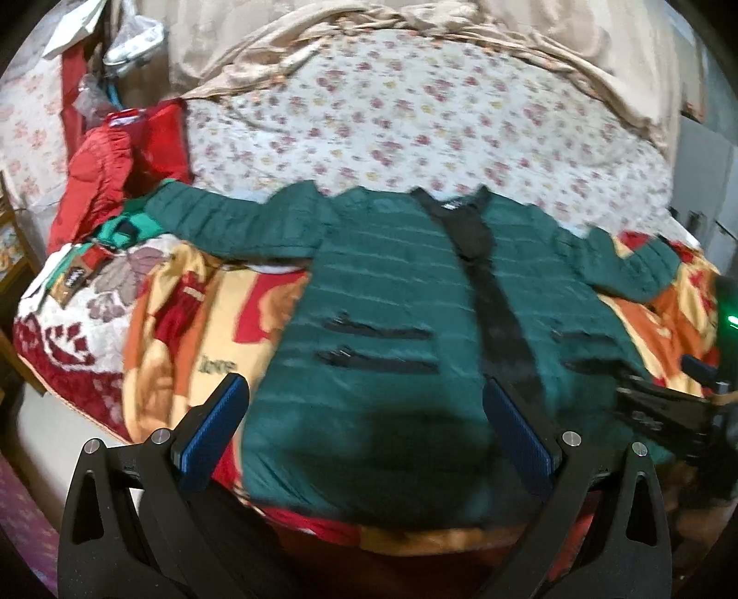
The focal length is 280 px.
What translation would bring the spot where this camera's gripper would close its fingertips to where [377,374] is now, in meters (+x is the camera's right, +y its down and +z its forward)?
(0.010, 0.029, 0.114)

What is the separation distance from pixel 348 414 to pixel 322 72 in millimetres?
707

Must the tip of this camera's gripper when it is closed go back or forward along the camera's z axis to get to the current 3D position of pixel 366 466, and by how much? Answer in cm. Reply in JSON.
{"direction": "forward", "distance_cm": 5.7}

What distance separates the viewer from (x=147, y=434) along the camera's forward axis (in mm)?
219

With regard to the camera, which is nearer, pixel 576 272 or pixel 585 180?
pixel 576 272

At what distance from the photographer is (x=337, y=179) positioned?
0.577 m

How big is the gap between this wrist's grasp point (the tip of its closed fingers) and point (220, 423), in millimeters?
70

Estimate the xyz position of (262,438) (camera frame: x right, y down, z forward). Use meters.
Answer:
(-0.082, 0.109, 0.198)

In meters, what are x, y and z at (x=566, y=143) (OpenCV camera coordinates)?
(0.521, -0.411, 0.513)

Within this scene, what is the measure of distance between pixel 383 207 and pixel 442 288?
0.758 feet

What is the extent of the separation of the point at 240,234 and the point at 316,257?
0.175m

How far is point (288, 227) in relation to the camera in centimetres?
40.5

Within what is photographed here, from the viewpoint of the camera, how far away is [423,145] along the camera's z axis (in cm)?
54.9

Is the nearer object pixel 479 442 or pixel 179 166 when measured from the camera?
pixel 479 442

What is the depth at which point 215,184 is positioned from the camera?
59.9 cm

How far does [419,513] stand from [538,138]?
768 mm

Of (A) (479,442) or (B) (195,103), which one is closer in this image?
(A) (479,442)

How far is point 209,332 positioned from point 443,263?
0.337 m

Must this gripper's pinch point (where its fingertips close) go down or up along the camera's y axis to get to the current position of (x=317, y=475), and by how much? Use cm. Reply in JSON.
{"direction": "down", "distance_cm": 9.6}

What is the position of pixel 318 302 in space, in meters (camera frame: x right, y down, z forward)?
(-0.051, 0.000, 0.307)

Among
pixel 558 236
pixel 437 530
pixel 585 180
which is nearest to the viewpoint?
pixel 437 530

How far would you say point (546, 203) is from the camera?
0.543 m

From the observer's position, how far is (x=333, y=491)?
0.579ft

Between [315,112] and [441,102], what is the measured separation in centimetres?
29.3

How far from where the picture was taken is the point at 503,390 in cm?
9.3

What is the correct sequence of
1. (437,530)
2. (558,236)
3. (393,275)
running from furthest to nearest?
1. (558,236)
2. (393,275)
3. (437,530)

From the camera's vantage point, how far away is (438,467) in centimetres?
18.4
